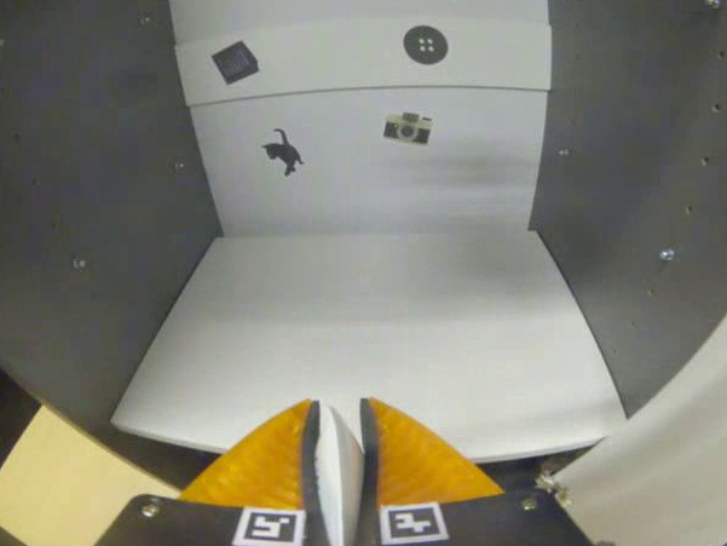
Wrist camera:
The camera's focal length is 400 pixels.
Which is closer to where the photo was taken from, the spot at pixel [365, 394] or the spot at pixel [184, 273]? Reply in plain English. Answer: The nearer one is the spot at pixel [365, 394].
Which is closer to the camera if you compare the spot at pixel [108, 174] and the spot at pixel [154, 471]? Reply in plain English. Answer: The spot at pixel [108, 174], it seems.
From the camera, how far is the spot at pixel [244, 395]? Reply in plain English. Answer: Roughly 24.3 cm.
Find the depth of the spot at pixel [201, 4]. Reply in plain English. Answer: About 25.6 cm.
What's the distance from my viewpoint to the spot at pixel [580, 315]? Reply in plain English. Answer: That's 28.0 cm.
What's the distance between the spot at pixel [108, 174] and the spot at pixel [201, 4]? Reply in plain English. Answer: Close to 20.6 cm.
